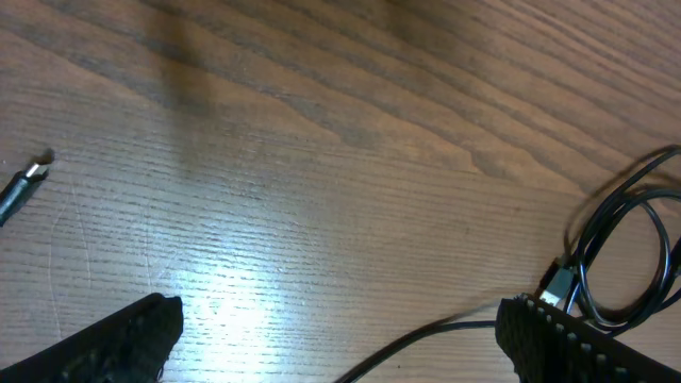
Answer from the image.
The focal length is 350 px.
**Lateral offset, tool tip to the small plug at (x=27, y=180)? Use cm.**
12.8 cm left

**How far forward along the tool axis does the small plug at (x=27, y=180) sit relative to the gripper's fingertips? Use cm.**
5.6 cm

